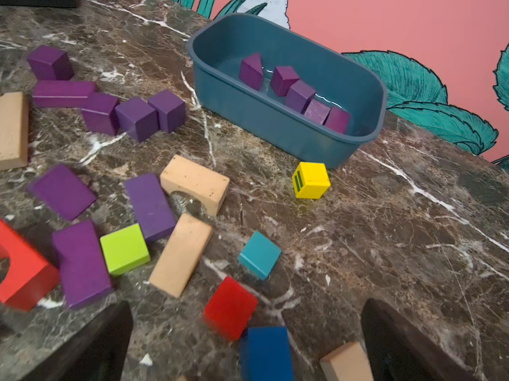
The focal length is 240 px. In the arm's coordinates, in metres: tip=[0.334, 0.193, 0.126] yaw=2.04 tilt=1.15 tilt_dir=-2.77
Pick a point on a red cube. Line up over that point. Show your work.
Red cube: pixel (232, 304)
Going straight down, the gripper lands at: (212, 349)
Gap right in the image ≈ 0.009 m
Gap up in the image ≈ 0.022 m
Image right, in the arm's axes = (cos(yaw), sin(yaw)) = (cos(2.04), sin(2.04)) = (-0.452, 0.892)
Image up, in the arm's axes = (-sin(yaw), cos(yaw)) = (-0.892, -0.452)
Move = gap right × image right + gap up × image up = 0.009 × (-0.452, 0.892) + 0.022 × (-0.892, -0.452) = (-0.024, -0.002) m
Target = tip + move = (0.334, 0.193) + (-0.024, -0.002) = (0.310, 0.191) m
Distance to move = √((-0.024)² + (-0.002)²) = 0.024 m
Lined up to begin with (within 0.02 m)? 0.024 ≥ 0.02, so no
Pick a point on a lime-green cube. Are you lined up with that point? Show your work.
Lime-green cube: pixel (123, 245)
Going straight down, the gripper lands at: (212, 349)
Gap right in the image ≈ -0.079 m
Gap up in the image ≈ 0.061 m
Image right, in the arm's axes = (cos(yaw), sin(yaw)) = (cos(2.04), sin(2.04)) = (-0.452, 0.892)
Image up, in the arm's axes = (-sin(yaw), cos(yaw)) = (-0.892, -0.452)
Move = gap right × image right + gap up × image up = -0.079 × (-0.452, 0.892) + 0.061 × (-0.892, -0.452) = (-0.019, -0.098) m
Target = tip + move = (0.334, 0.193) + (-0.019, -0.098) = (0.315, 0.095) m
Distance to move = √((-0.019)² + (-0.098)²) = 0.100 m
Lined up (within 0.02 m)? 0.100 ≥ 0.02, so no
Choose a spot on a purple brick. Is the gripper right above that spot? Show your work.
Purple brick: pixel (83, 273)
Going straight down, the gripper lands at: (212, 349)
Gap right in the image ≈ -0.100 m
Gap up in the image ≈ 0.039 m
Image right, in the arm's axes = (cos(yaw), sin(yaw)) = (cos(2.04), sin(2.04)) = (-0.452, 0.892)
Image up, in the arm's axes = (-sin(yaw), cos(yaw)) = (-0.892, -0.452)
Move = gap right × image right + gap up × image up = -0.100 × (-0.452, 0.892) + 0.039 × (-0.892, -0.452) = (0.010, -0.107) m
Target = tip + move = (0.334, 0.193) + (0.010, -0.107) = (0.344, 0.086) m
Distance to move = √(0.010² + (-0.107)²) = 0.107 m
Lined up (within 0.02 m)? 0.107 ≥ 0.02, so no
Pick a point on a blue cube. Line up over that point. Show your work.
Blue cube: pixel (258, 256)
Going straight down, the gripper lands at: (212, 349)
Gap right in the image ≈ 0.033 m
Gap up in the image ≈ 0.064 m
Image right, in the arm's axes = (cos(yaw), sin(yaw)) = (cos(2.04), sin(2.04)) = (-0.452, 0.892)
Image up, in the arm's axes = (-sin(yaw), cos(yaw)) = (-0.892, -0.452)
Move = gap right × image right + gap up × image up = 0.033 × (-0.452, 0.892) + 0.064 × (-0.892, -0.452) = (-0.072, 0.001) m
Target = tip + move = (0.334, 0.193) + (-0.072, 0.001) = (0.262, 0.194) m
Distance to move = √((-0.072)² + 0.001²) = 0.072 m
Lined up to begin with (within 0.02 m)? 0.072 ≥ 0.02, so no
